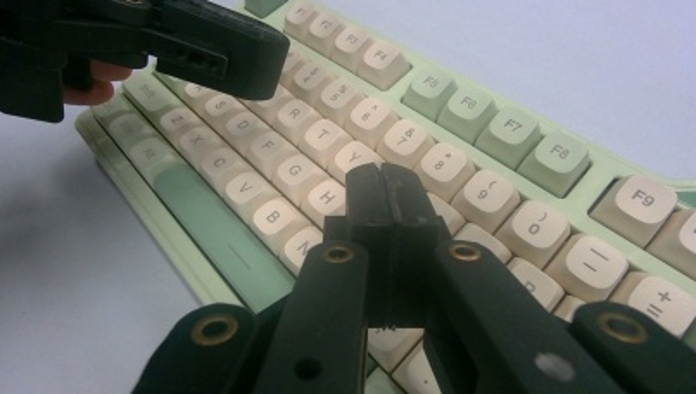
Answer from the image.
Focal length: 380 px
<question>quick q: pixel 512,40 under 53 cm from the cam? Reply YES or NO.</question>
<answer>YES.</answer>
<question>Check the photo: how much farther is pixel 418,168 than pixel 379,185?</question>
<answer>4.9 cm.</answer>
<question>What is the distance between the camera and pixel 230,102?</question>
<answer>17.6 cm.</answer>
